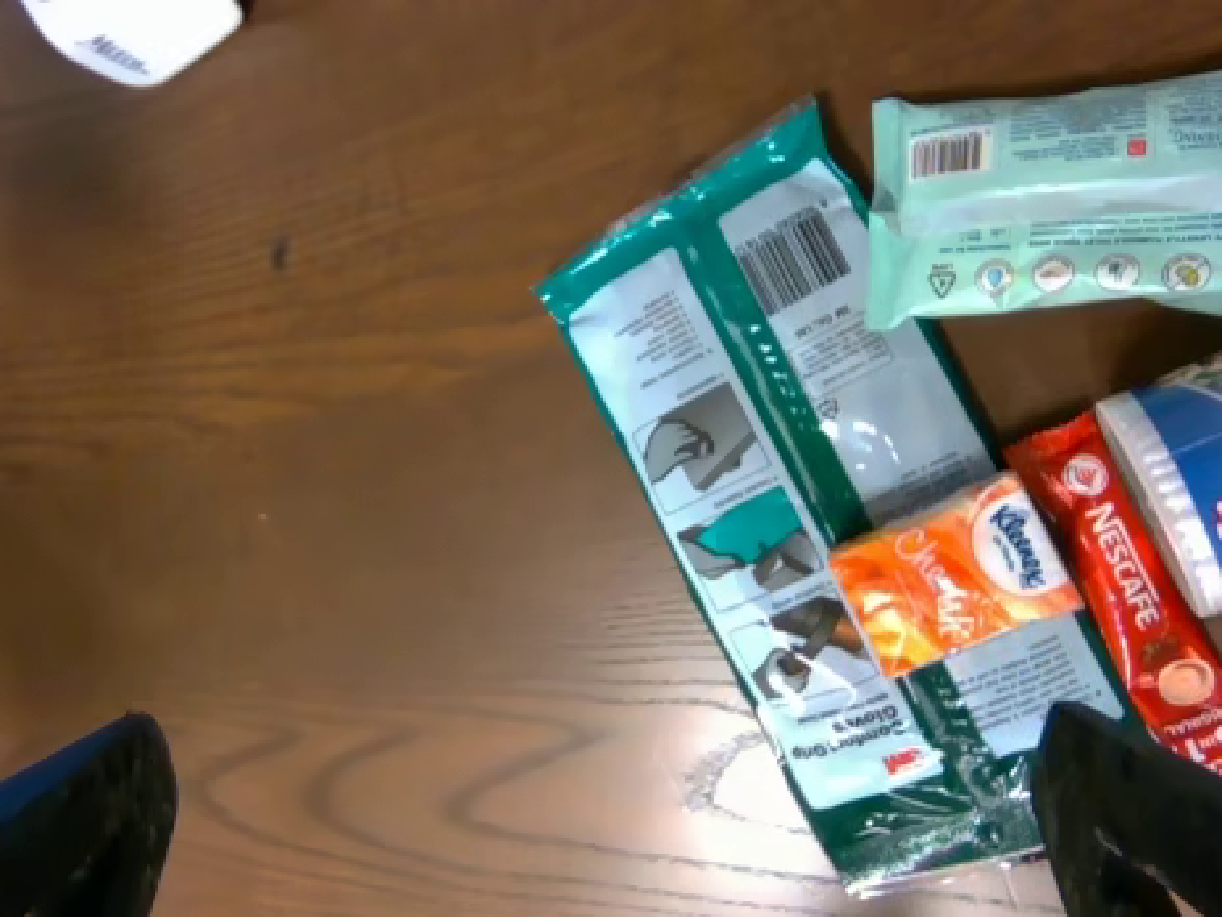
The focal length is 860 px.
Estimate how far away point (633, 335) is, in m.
0.362
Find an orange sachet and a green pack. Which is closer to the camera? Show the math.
Orange sachet: pixel (952, 565), depth ≈ 30.1 cm
Green pack: pixel (807, 501), depth ≈ 34.4 cm
Compare the depths: 30.1 < 34.4
Closer: orange sachet
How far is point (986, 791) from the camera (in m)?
0.333
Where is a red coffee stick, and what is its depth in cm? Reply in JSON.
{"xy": [1136, 607], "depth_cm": 30.4}
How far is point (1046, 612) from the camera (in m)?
0.295
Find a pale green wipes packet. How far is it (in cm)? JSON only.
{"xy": [1083, 212], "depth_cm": 28.2}
